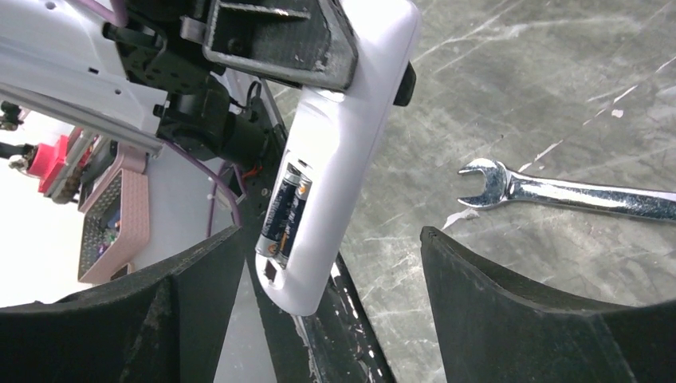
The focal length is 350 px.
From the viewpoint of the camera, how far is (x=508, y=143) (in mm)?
287

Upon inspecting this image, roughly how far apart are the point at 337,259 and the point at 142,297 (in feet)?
0.959

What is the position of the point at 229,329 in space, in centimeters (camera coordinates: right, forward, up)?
(-14.0, 42.1, -17.0)

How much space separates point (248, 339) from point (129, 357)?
14.19 inches

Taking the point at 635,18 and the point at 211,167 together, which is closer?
the point at 635,18

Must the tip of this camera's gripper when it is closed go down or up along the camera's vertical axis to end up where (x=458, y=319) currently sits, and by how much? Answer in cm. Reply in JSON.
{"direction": "down", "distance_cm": 1.9}

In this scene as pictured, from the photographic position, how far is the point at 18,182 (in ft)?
6.306

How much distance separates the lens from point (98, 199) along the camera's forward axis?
0.731 m

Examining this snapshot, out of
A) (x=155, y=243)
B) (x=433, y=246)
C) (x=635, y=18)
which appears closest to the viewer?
(x=433, y=246)

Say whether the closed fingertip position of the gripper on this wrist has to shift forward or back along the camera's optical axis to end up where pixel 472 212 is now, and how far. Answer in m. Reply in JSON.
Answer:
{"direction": "forward", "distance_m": 0.139}

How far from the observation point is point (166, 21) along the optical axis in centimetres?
24.1

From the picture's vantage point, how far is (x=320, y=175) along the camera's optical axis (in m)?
0.136

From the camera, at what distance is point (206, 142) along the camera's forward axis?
393 mm

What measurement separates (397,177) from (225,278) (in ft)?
0.804

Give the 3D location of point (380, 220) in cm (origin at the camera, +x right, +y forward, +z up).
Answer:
(3.6, 34.2, -3.0)

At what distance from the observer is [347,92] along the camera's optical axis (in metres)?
0.125

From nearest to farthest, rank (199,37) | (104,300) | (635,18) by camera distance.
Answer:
(104,300) → (199,37) → (635,18)

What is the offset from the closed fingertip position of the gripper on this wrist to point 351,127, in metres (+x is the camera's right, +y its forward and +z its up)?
(0.009, -0.021, 0.042)

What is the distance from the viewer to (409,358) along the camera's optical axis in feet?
0.930

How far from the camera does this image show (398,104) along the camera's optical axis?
132 millimetres

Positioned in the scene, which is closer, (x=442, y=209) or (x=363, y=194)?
(x=442, y=209)

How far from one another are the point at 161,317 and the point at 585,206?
264 millimetres

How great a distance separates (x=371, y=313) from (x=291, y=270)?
0.620ft

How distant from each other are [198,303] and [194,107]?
0.322 metres

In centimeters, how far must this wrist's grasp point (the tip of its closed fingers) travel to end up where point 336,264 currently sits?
21.8

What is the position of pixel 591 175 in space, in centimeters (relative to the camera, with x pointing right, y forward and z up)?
(17.6, 24.5, 1.0)
